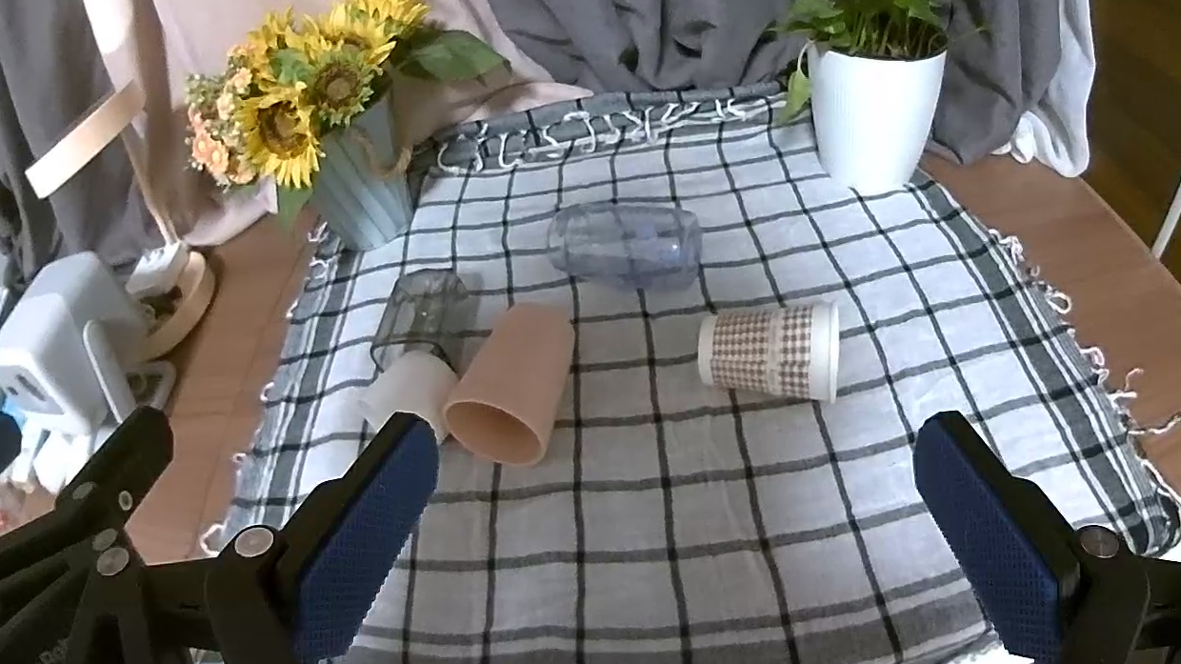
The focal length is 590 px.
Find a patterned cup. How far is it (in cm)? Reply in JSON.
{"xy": [770, 352], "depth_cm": 37.1}
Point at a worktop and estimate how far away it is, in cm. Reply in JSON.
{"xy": [1143, 279], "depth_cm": 44.0}
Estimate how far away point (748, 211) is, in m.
0.571
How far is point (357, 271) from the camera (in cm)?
55.9
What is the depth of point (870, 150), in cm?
54.3
